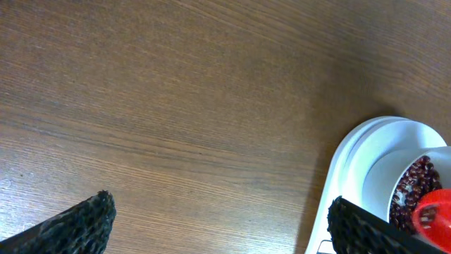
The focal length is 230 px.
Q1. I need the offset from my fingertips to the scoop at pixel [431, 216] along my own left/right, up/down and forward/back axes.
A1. Right: 7.9 inches, down: 4.1 inches, forward: 3.6 inches.

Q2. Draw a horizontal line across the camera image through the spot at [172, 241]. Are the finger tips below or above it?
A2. Above.

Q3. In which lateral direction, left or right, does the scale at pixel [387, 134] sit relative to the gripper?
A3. Right.

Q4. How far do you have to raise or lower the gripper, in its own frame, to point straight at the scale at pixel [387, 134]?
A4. Down: 1.8 inches.

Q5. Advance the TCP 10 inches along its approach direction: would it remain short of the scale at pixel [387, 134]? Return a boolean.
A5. False

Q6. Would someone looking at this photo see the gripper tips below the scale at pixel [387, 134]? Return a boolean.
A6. True.

